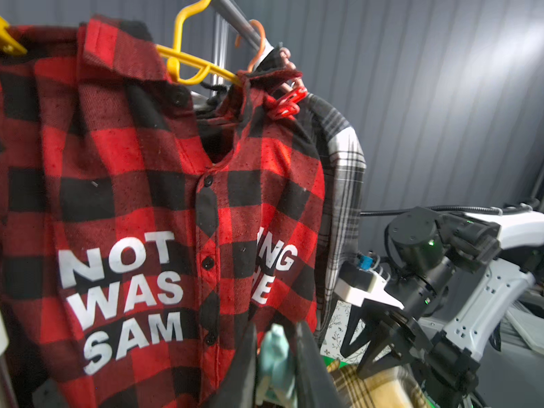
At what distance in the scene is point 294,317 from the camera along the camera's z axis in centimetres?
30.4

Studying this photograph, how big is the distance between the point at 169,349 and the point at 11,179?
218 mm

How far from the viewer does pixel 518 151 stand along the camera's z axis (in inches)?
24.74

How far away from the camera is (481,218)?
1.173ft

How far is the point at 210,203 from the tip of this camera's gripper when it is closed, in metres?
0.164

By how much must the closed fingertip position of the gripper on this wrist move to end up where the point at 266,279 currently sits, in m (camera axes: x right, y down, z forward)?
(-0.008, 0.037, 0.186)

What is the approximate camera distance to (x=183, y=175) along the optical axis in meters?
0.223

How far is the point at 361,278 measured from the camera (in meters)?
0.287

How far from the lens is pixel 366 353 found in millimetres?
311

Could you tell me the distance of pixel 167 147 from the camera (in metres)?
0.212

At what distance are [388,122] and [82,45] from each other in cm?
71.6

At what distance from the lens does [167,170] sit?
22.0cm

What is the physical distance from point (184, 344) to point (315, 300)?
174 millimetres

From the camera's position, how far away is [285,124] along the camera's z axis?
26.6 cm

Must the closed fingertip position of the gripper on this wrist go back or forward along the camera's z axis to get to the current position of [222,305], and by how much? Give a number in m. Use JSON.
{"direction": "forward", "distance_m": 0.154}

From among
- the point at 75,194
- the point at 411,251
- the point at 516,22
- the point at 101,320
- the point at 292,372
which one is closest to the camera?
the point at 292,372

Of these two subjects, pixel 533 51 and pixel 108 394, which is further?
pixel 533 51

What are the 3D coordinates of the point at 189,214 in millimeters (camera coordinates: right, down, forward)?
(-85, 10, 236)

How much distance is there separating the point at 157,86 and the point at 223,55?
26.40 inches

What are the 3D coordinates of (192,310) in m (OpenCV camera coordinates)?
(-0.090, 0.113, 0.260)

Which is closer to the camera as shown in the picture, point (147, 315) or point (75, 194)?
point (75, 194)

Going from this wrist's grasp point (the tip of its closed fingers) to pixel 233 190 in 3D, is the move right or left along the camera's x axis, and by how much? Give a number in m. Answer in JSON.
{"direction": "left", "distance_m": 0.043}

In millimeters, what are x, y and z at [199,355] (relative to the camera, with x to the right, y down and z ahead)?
(-83, 163, 262)

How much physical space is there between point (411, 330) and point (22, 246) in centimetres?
42.2

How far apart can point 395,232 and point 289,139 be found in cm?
19.6

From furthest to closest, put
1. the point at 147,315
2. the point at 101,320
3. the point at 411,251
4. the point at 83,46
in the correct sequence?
the point at 411,251 → the point at 147,315 → the point at 101,320 → the point at 83,46

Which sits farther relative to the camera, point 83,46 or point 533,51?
point 533,51
